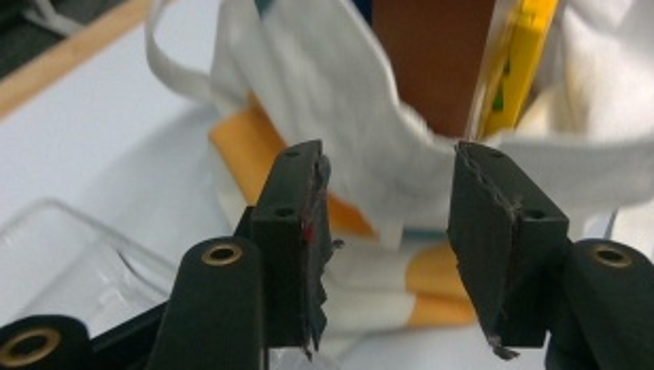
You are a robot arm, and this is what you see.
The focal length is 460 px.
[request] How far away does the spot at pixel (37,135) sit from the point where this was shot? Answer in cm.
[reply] around 34.7 centimetres
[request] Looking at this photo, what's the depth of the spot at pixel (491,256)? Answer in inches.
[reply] around 3.2 inches
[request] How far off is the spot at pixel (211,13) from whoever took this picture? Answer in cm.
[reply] around 44.0 centimetres
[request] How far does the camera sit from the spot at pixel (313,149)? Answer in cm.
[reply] around 10.3 centimetres
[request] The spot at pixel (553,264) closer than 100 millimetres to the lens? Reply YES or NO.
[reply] YES
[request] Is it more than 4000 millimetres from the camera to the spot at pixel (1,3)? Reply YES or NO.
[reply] NO
